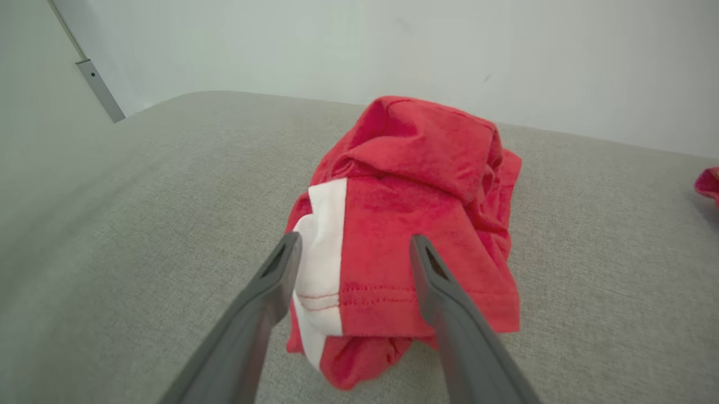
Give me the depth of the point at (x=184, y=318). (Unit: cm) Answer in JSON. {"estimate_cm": 17.8}
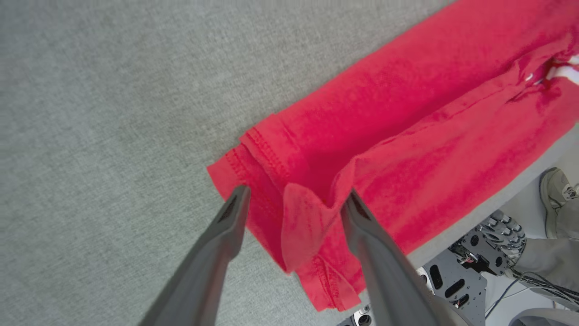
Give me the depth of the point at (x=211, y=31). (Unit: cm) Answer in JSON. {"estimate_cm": 11.0}
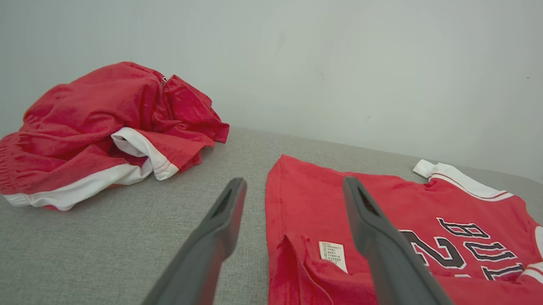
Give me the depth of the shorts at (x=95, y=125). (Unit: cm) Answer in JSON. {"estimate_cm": 23.7}
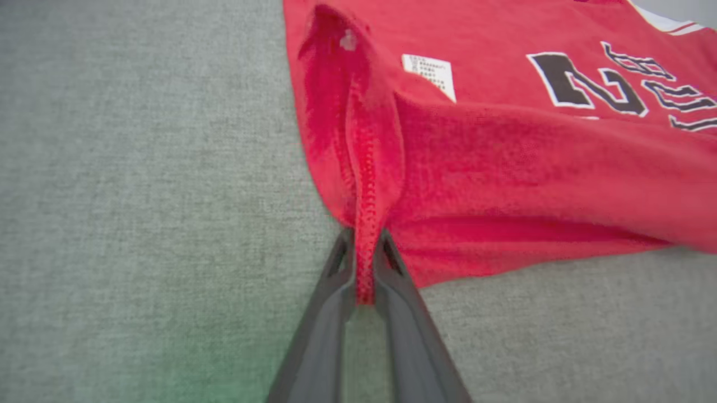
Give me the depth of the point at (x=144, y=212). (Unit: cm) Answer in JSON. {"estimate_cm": 8.7}
